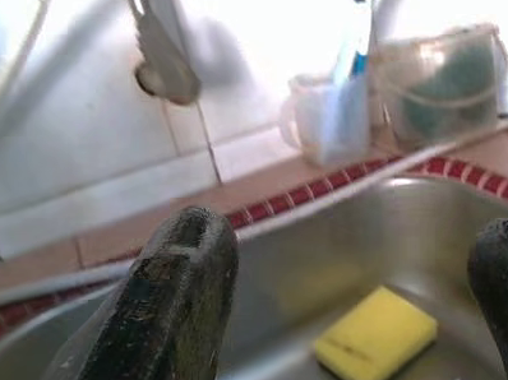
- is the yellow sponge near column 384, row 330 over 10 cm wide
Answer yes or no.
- No.
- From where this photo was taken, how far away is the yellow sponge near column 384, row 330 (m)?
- Around 0.45 m.
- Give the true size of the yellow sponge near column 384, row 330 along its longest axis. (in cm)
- Around 9 cm.
